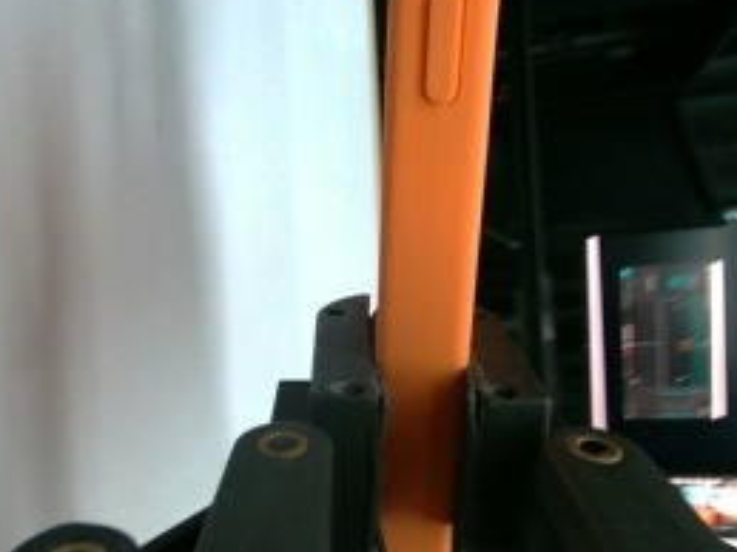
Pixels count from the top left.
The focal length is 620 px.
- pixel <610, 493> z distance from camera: 6 cm
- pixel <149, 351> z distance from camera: 18 cm
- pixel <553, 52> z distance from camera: 215 cm
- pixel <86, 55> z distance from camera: 16 cm
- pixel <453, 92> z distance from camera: 7 cm
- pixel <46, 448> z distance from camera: 14 cm
